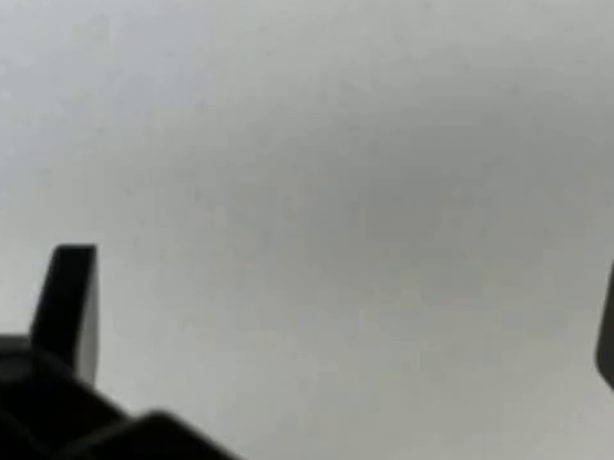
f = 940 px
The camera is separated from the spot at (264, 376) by 45.9 centimeters.
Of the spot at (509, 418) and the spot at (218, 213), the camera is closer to the spot at (218, 213).
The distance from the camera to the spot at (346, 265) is 43.6 centimeters.
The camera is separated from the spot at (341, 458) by 50.4 centimeters.
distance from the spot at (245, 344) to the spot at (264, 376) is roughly 2.3 centimeters
